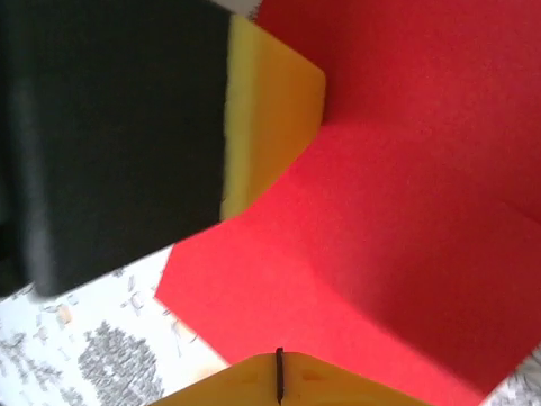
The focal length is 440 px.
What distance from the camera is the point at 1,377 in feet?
0.840

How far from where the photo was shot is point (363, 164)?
0.104 metres

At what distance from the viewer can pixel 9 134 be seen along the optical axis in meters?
0.061

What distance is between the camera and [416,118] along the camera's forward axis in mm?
95

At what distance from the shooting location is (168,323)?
15.8cm

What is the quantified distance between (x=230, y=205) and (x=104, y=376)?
150mm

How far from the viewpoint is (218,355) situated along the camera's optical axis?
0.147m

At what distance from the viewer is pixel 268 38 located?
0.235 ft

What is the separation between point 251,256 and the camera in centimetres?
13.0

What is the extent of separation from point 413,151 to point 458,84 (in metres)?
0.016

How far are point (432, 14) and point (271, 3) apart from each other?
4.0 centimetres

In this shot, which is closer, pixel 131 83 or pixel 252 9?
pixel 131 83

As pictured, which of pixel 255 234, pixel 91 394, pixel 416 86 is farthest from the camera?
pixel 91 394

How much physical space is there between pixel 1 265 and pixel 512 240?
97 millimetres

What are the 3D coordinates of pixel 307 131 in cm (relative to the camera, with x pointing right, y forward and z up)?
(0.8, 9.8, 1.6)

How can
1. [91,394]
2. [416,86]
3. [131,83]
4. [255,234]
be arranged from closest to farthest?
[131,83] < [416,86] < [255,234] < [91,394]

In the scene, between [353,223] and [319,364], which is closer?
[319,364]

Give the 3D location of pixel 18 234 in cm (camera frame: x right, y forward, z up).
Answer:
(-4.0, 6.9, -0.5)

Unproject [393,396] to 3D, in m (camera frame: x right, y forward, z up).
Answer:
(0.020, 0.070, -0.031)

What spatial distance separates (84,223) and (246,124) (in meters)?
0.030

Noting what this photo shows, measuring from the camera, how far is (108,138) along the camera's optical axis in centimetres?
6.5

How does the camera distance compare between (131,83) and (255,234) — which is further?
(255,234)

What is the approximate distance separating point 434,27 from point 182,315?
117mm
